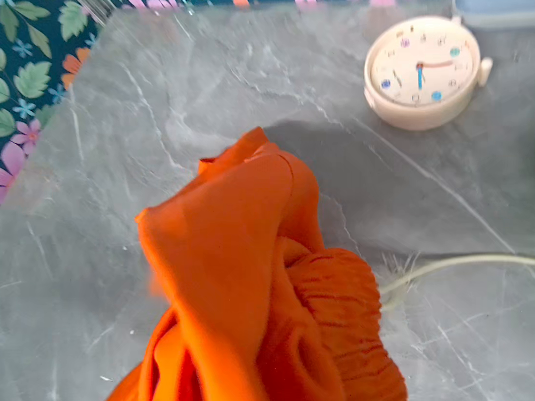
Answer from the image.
the round white clock located at (x=426, y=69) width estimate (mm): 132
the round white clock located at (x=426, y=69) distance to camera (mm): 369
